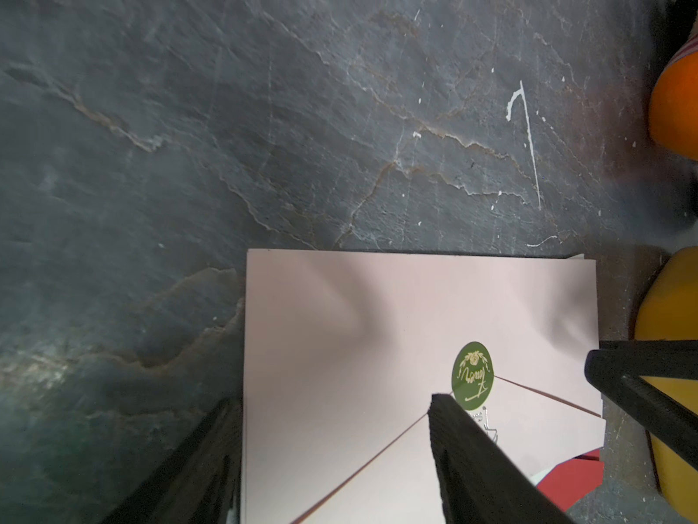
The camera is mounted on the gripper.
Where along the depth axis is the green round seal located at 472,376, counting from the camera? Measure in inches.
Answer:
roughly 6.1in
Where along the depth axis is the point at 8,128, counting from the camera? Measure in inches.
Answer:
roughly 2.6in
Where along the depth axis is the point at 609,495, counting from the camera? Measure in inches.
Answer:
roughly 9.8in
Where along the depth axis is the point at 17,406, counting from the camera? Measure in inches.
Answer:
roughly 2.8in
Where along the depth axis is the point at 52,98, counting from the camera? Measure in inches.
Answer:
roughly 2.8in
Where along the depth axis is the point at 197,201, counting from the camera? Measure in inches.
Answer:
roughly 3.5in
